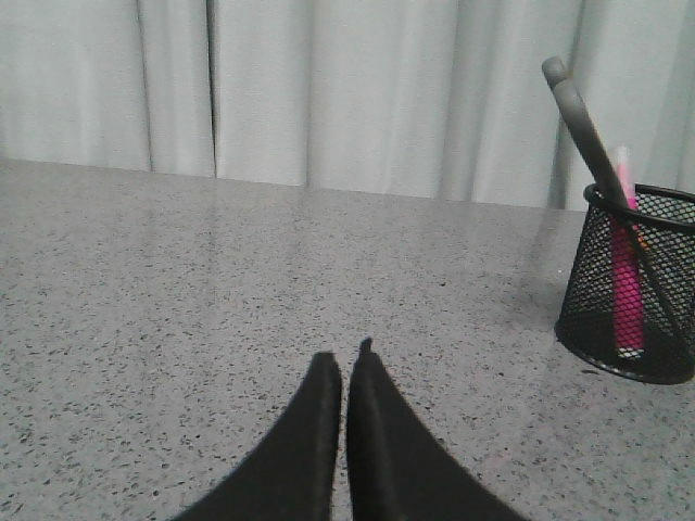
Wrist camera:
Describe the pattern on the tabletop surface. fine grey speckles
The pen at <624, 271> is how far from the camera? 30.3 cm
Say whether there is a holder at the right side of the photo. yes, there is
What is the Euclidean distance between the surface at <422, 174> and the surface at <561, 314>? 30.3 cm
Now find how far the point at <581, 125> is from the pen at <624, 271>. 9.1 cm
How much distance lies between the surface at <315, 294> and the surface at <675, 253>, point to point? 21.7 cm
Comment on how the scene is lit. The scene is lit by soft, even light without harsh shadows.
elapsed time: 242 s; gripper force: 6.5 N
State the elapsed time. 242 s
